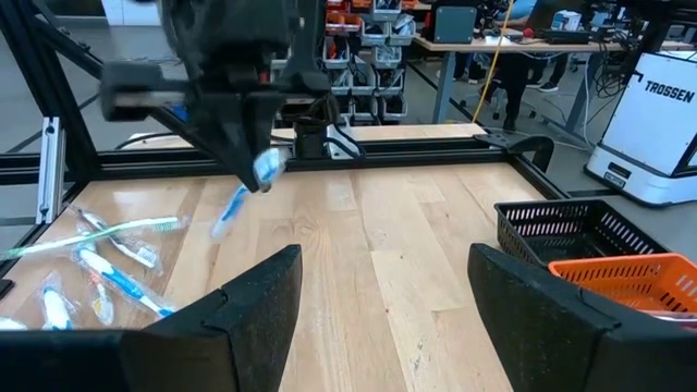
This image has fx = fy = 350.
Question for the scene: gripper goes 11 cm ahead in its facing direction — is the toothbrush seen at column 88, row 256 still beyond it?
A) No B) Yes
B
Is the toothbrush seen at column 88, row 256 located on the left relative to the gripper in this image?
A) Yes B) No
A
